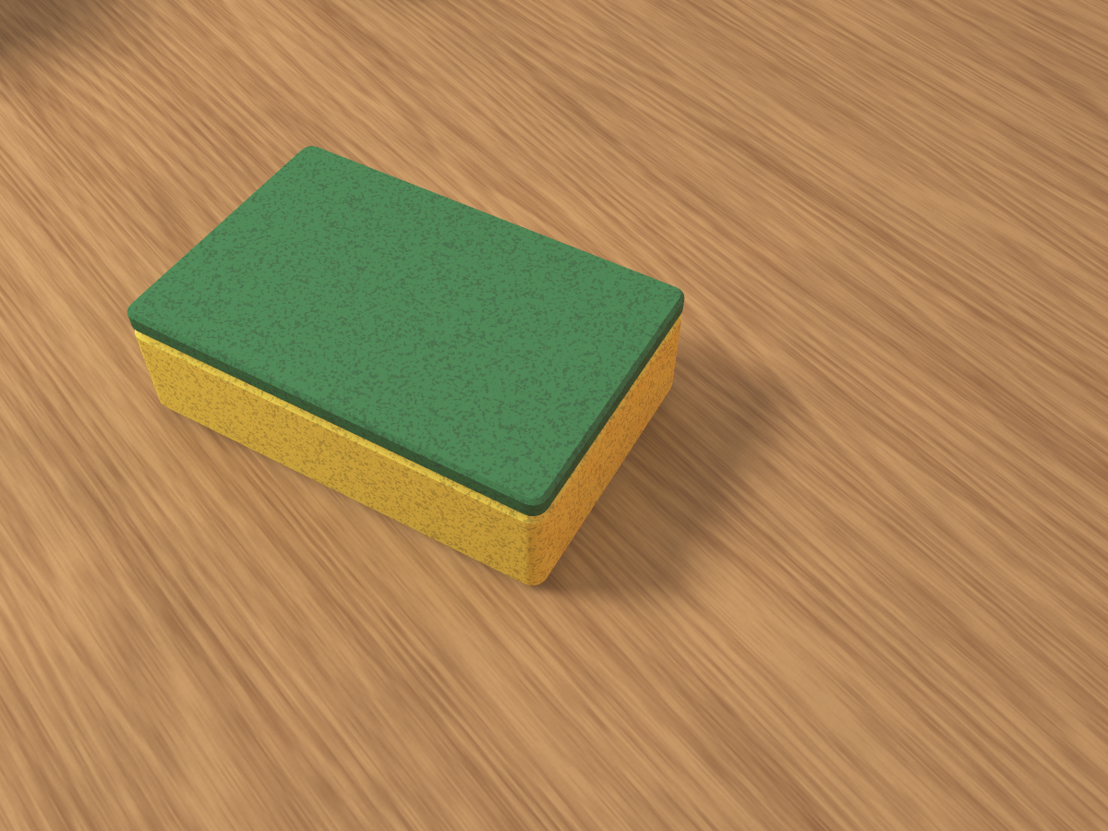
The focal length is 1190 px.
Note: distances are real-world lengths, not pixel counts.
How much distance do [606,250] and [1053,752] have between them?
17.8 cm

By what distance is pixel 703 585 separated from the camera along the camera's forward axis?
0.907 ft

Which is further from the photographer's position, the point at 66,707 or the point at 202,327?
the point at 202,327

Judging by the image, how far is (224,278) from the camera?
28.8cm

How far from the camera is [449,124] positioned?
1.262 feet

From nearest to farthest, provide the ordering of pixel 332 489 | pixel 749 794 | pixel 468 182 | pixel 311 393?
pixel 749 794
pixel 311 393
pixel 332 489
pixel 468 182

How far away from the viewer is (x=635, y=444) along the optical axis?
11.91 inches

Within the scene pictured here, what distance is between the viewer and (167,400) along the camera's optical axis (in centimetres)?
30.2

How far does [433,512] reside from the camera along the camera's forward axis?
27.2cm

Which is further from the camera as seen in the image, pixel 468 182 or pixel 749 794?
pixel 468 182

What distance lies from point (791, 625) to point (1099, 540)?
81 mm

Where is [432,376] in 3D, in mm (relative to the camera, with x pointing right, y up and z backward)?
(-28, 9, -269)

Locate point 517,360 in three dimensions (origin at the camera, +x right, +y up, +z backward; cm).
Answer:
(-0.8, 1.3, -27.3)

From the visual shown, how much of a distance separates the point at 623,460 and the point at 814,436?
2.00 inches

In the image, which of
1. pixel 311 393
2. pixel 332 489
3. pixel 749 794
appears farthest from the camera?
pixel 332 489

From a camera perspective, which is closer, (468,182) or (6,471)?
(6,471)

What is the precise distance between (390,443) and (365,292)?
0.149 ft

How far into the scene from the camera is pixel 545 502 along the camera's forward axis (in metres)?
0.250

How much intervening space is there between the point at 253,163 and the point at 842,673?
23.4 centimetres

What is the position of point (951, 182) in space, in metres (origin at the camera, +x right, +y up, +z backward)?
(0.124, 0.073, -0.370)

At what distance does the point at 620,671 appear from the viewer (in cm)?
26.2

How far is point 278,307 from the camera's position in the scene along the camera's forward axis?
0.926ft
